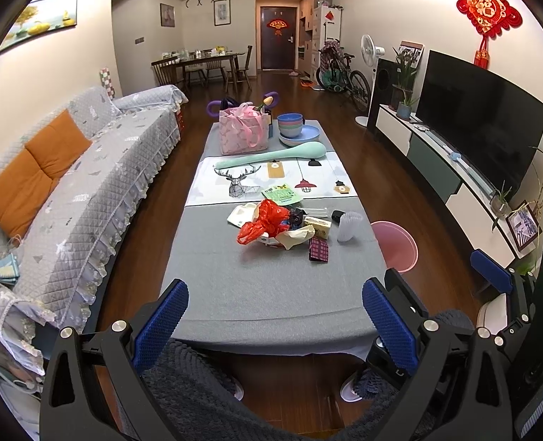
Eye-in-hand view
the spot at column 286, row 120 depth estimate: 90.8 cm
d(the spot at column 334, row 270, the spot at column 272, row 44): 625.9 cm
depth of the spot at column 334, row 270: 53.0 cm
d(the spot at column 367, row 98, the spot at column 323, row 79): 127.4 cm
lens-to-spot at column 367, row 98 distance: 231.3 cm
